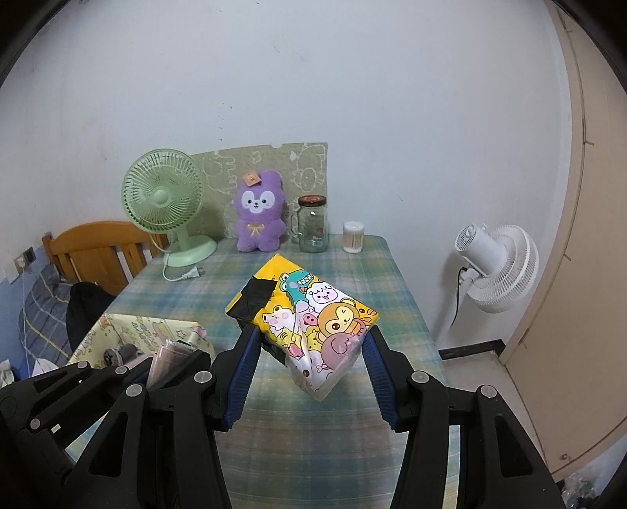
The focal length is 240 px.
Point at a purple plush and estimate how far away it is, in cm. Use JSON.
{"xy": [258, 215], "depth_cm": 62.5}
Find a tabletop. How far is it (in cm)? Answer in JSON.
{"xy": [352, 438], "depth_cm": 24.2}
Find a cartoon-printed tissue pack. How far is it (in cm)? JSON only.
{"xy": [303, 309], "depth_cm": 12.1}
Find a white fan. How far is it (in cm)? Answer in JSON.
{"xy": [498, 262], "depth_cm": 55.9}
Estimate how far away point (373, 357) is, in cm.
9.8
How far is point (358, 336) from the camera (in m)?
0.11
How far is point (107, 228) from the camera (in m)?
0.70
